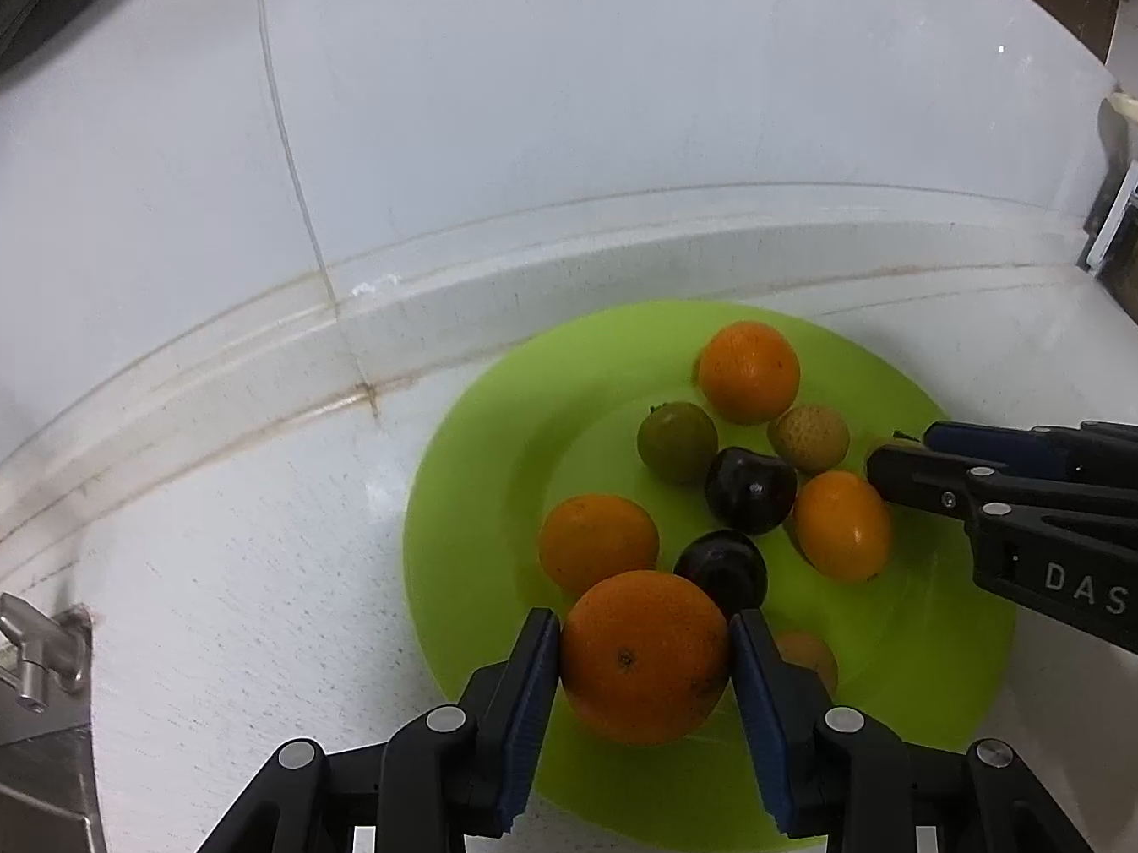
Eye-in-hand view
The large orange and the lime green plate: which of them is farther from the lens?
=> The lime green plate
Does a 5.7 cm opening suffice to grasp the large orange across its width?
=> Yes
What's the length of the vector from the large orange seen at (x=642, y=660) to the small green fruit seen at (x=677, y=442)? Use cm.
=> About 8.8 cm
